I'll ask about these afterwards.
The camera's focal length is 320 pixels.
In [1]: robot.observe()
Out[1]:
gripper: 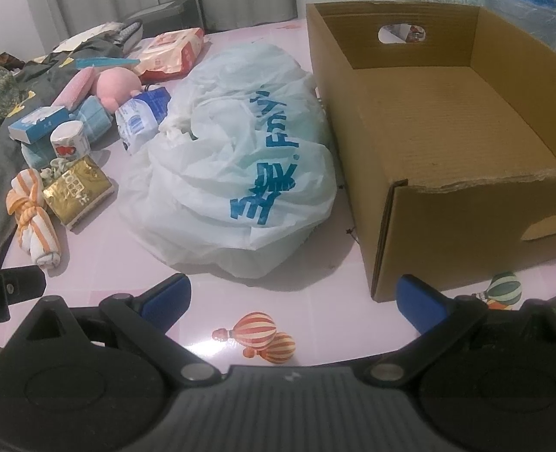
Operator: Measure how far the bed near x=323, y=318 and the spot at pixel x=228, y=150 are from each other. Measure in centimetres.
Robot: 12.6 cm
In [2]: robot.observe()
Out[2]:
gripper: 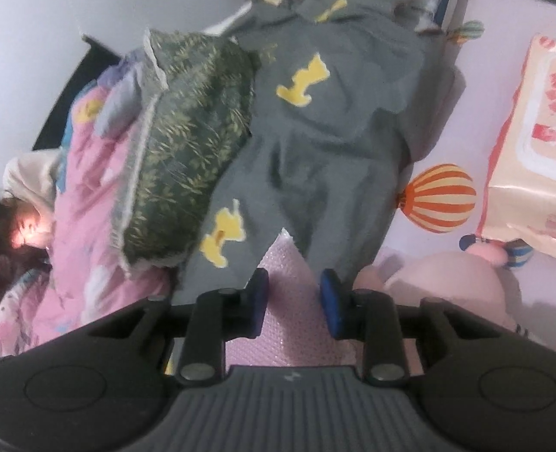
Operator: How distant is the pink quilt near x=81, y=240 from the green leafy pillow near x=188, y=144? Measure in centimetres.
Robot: 27.8 cm
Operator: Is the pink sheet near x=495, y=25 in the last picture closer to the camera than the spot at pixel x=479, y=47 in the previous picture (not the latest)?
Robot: Yes
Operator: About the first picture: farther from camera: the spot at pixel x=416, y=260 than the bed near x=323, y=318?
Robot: No
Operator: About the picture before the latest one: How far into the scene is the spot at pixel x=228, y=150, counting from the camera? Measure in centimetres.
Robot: 19.3 cm
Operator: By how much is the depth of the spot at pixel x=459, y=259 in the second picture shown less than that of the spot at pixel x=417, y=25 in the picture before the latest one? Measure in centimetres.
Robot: 18.1 cm
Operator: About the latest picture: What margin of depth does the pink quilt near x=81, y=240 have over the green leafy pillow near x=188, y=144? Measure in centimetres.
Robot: 7.6 cm
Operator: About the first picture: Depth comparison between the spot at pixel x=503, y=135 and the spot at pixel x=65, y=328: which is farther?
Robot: The spot at pixel x=503, y=135
